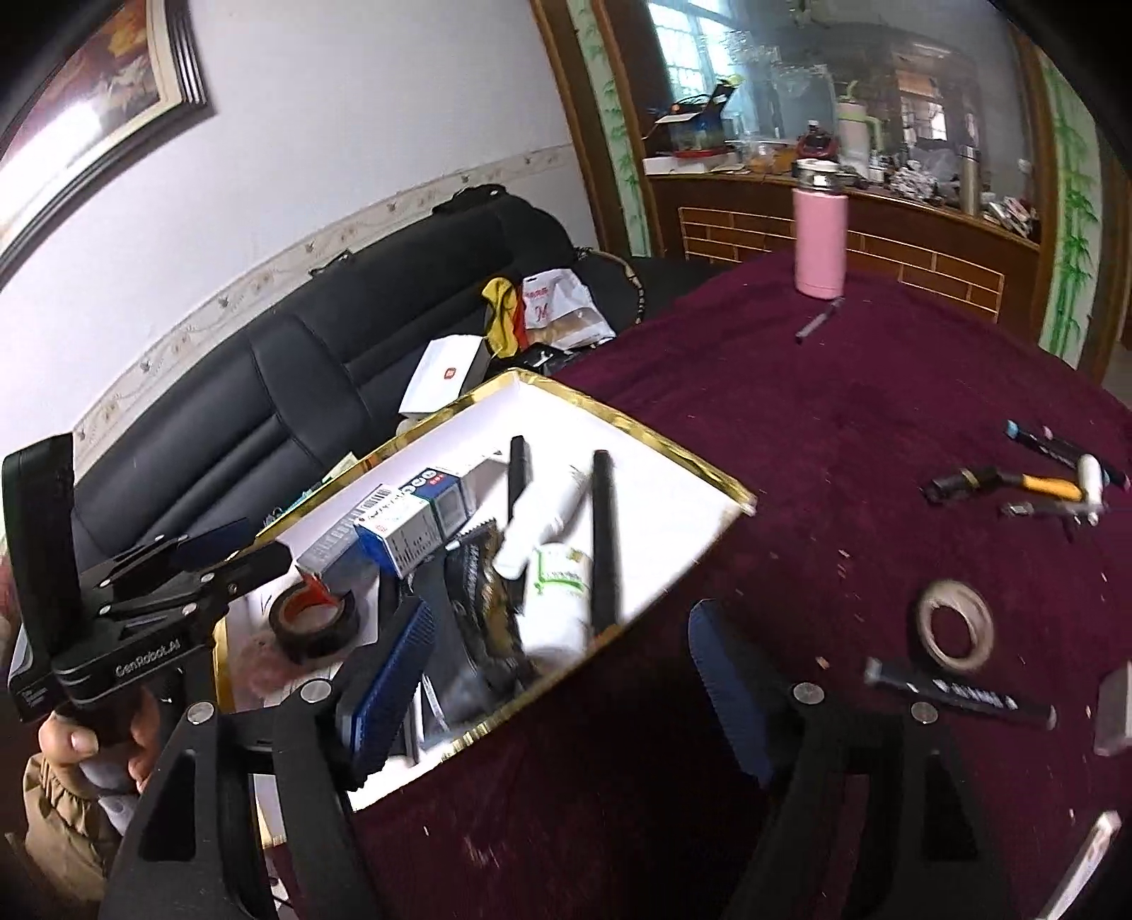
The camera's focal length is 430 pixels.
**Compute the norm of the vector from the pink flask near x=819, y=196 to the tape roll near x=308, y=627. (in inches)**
25 in

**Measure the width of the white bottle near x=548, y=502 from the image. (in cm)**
3 cm

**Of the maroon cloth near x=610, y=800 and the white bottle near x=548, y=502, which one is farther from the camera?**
The white bottle

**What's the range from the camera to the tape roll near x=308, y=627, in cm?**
22 cm

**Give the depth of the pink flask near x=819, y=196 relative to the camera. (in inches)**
14 in

